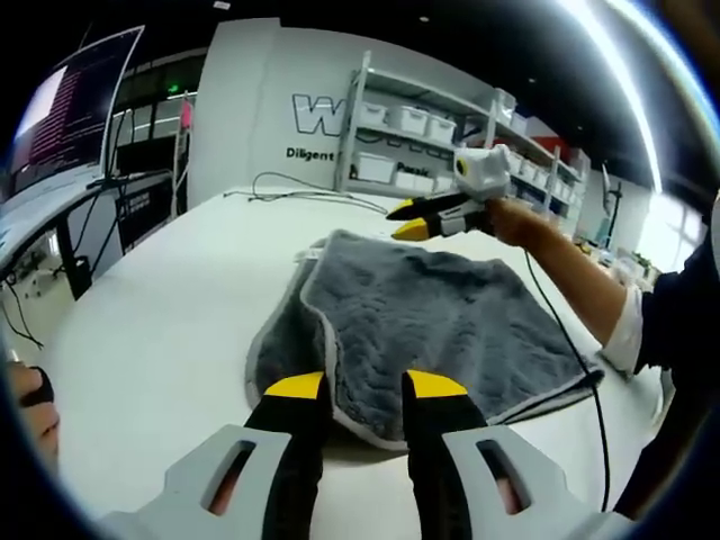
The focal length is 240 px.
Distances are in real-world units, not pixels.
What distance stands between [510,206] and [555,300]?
22.7cm

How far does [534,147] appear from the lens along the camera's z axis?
2395mm

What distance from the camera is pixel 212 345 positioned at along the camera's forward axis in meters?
0.160

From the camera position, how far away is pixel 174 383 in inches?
4.55

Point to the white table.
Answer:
(158, 326)

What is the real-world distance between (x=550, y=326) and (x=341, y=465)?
0.296m

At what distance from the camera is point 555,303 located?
0.337 m

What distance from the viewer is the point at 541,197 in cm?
298.3

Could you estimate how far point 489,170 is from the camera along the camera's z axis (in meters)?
0.267

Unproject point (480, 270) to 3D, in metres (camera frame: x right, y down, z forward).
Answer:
(0.184, 0.001, 0.345)

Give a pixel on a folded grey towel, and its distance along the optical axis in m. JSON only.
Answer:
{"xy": [439, 326], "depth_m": 0.219}

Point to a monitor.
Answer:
[68,101]

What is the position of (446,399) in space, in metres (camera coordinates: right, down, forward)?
(0.034, 0.054, 0.084)

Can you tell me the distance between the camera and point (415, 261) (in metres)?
0.342

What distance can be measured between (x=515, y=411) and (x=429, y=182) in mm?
2672

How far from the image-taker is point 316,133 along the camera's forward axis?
2.298 m

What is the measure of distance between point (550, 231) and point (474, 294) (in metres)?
0.154

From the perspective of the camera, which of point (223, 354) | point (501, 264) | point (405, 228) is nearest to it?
point (223, 354)

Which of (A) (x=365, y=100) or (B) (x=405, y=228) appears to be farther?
(A) (x=365, y=100)

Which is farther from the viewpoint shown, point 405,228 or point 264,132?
point 264,132
